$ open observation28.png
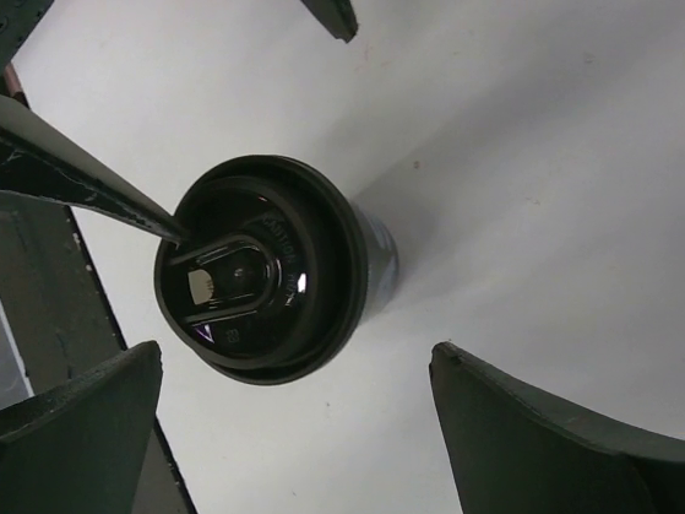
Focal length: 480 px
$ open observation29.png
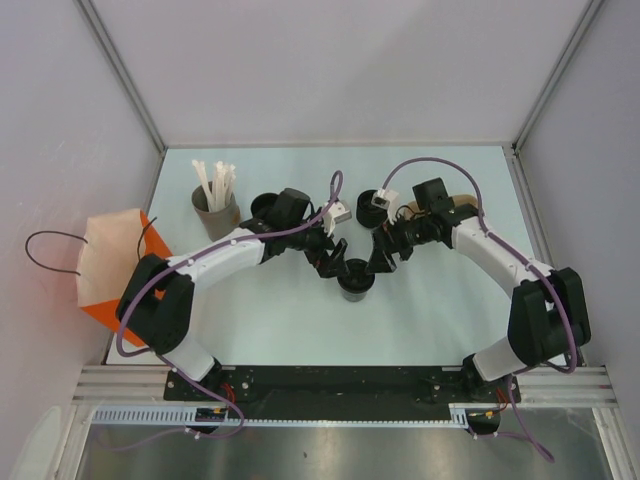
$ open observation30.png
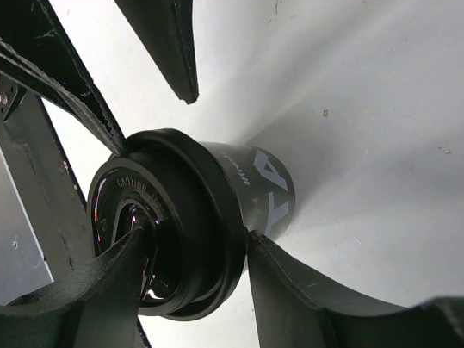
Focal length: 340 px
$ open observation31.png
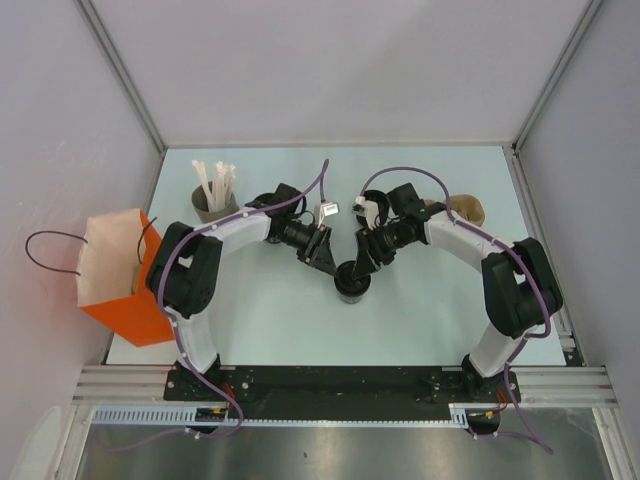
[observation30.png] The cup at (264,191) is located 4.0 cm from the end effector's fingertips.
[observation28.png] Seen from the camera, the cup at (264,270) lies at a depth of 17.4 cm.
